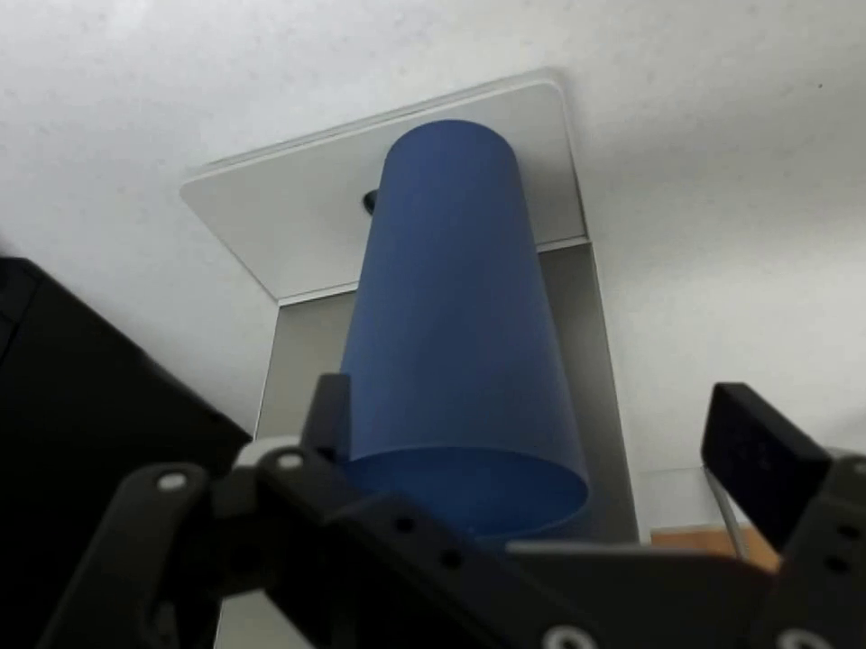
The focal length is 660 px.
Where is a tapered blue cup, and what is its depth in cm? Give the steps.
Pixel: (458, 306)
Edges: (342, 359), (551, 314)
Size in pixels = √((551 - 342)² + (359 - 314)²) = 214 px
Physical size ≈ 7.4 cm
Distance from the camera = focal length × physical size / size in pixels = 660 × 7.4 / 214 = 22.8 cm
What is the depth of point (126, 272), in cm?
39.8
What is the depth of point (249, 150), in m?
0.317
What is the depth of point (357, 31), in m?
0.266
